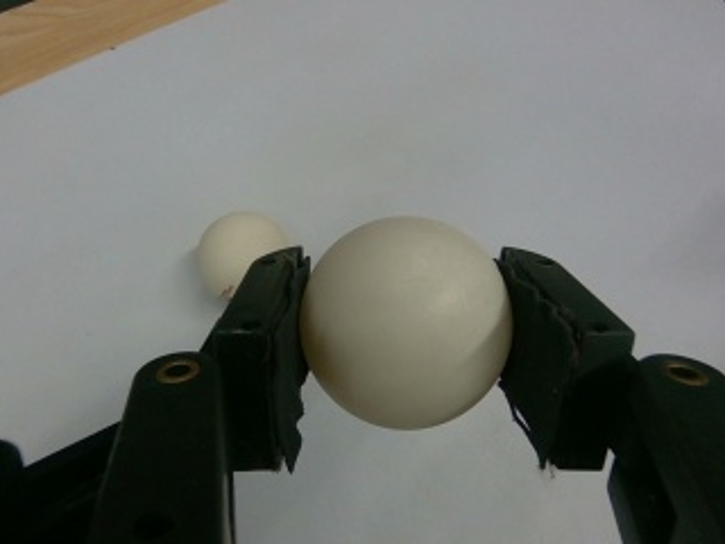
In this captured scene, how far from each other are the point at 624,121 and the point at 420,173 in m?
0.15

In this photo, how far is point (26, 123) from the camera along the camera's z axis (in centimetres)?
25.8

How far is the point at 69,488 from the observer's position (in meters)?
0.06

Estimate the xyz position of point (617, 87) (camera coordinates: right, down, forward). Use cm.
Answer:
(17.1, -12.4, 33.1)

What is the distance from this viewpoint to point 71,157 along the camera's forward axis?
252mm

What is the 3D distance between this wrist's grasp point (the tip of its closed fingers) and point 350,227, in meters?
0.14

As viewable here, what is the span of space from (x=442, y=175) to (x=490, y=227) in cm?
4.0

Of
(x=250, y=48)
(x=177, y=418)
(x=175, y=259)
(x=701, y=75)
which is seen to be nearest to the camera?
(x=177, y=418)

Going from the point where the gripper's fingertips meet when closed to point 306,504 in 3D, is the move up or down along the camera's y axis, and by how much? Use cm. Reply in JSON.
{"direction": "down", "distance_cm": 8.3}

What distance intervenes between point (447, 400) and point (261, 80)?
0.859 feet

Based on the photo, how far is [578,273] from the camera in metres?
0.26

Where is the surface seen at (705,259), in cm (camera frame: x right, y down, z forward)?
(18.9, -0.7, 27.1)

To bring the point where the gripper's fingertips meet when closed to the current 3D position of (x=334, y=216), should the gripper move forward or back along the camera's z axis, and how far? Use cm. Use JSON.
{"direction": "forward", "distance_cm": 14.1}

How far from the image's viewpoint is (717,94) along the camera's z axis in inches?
13.40

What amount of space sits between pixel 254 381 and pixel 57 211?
0.21 metres

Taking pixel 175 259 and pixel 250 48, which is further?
pixel 250 48

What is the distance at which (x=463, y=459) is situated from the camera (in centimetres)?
20.5

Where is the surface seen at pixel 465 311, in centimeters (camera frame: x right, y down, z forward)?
(1.7, 0.7, 8.2)

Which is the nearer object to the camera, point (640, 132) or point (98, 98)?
point (98, 98)

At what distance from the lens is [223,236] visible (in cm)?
19.9

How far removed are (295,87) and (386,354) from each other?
0.25 meters

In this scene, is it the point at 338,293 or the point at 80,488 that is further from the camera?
the point at 338,293

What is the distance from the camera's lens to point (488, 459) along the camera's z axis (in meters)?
0.21

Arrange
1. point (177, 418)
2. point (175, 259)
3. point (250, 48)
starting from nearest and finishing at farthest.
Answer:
point (177, 418), point (175, 259), point (250, 48)

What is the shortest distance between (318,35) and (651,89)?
228 millimetres

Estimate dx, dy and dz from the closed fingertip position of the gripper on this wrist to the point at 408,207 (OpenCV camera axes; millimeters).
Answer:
(17, -42, 149)

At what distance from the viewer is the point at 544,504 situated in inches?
7.90
